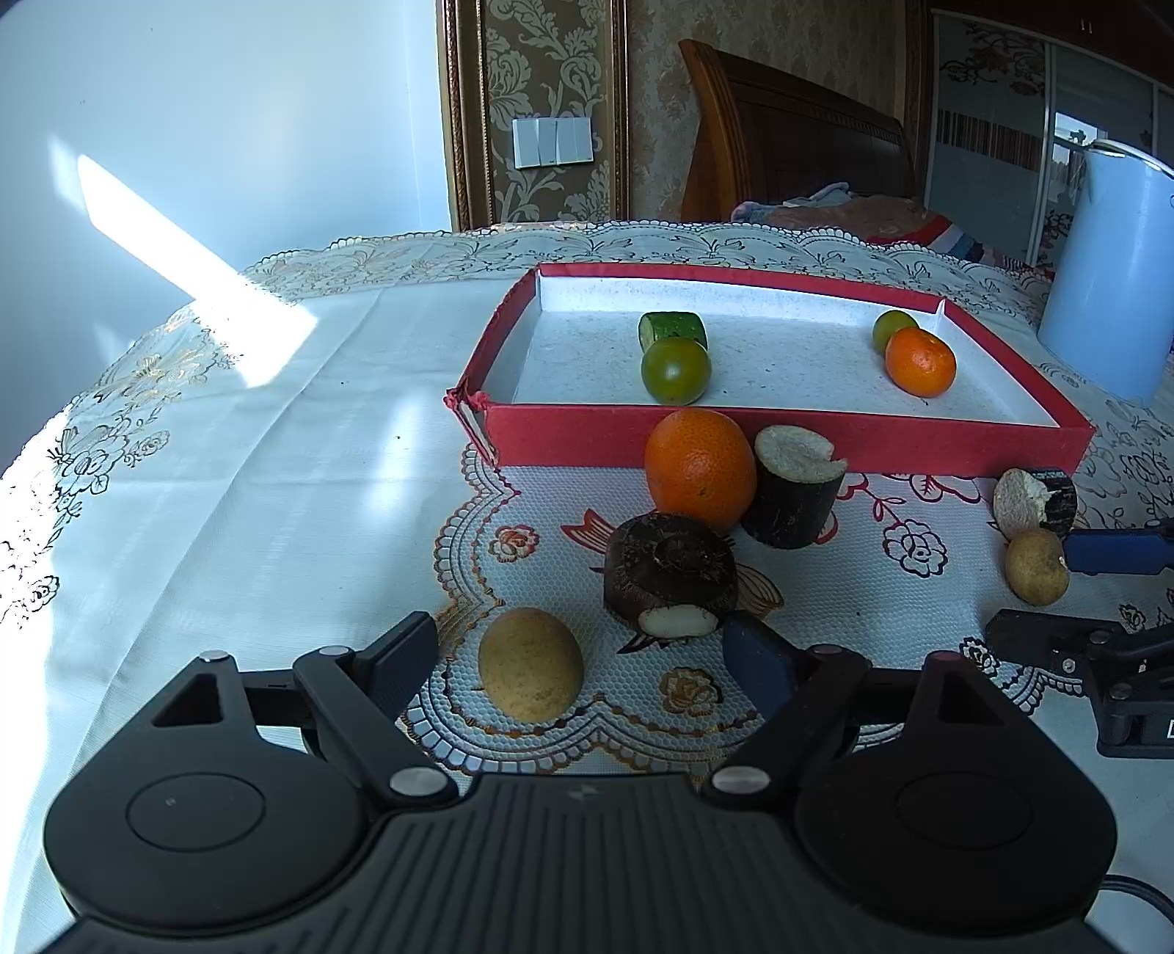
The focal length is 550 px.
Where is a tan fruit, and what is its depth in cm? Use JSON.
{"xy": [530, 665], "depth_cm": 13.1}
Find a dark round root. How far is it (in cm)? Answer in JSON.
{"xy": [670, 573], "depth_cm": 15.6}
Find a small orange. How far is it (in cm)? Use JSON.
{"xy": [919, 362], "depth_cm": 25.7}
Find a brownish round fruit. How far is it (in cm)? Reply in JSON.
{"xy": [1037, 566], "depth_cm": 15.0}
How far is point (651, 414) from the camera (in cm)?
19.8
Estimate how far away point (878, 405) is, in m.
0.263
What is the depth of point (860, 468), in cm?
21.7
